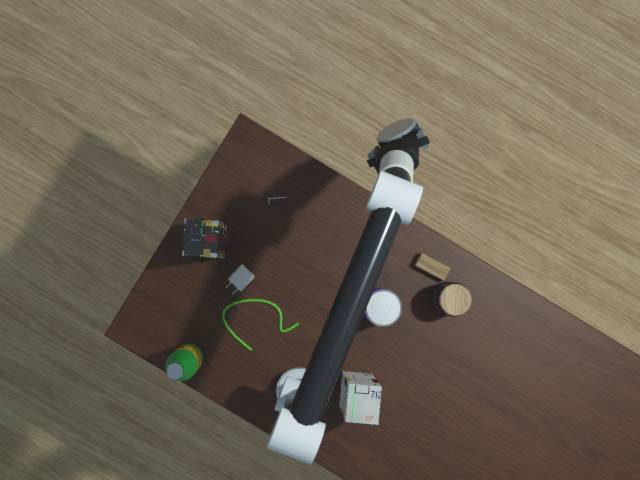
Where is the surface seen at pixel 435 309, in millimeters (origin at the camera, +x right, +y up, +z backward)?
(242, -146, -1936)

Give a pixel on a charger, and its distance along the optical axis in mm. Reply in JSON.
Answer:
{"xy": [240, 278], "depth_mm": 1915}

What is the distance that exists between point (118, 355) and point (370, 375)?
40.41 inches

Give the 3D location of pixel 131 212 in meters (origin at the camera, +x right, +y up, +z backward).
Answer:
(-0.545, 0.079, -2.674)

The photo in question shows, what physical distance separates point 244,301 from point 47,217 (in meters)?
0.990

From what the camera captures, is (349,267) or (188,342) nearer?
(349,267)

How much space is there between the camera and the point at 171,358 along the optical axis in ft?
5.791

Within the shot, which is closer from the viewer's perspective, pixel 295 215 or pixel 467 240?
pixel 295 215

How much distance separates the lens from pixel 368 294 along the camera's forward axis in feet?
5.003

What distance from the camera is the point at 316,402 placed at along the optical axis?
1.494m

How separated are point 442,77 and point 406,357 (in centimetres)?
107.5

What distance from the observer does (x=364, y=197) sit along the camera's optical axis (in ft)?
6.380

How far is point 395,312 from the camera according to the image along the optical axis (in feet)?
6.004

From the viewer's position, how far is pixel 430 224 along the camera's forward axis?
8.861 feet

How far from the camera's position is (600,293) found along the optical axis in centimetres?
271.2

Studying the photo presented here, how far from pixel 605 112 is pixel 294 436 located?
167.7 centimetres

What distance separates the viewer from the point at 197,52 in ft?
8.832

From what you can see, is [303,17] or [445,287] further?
[303,17]
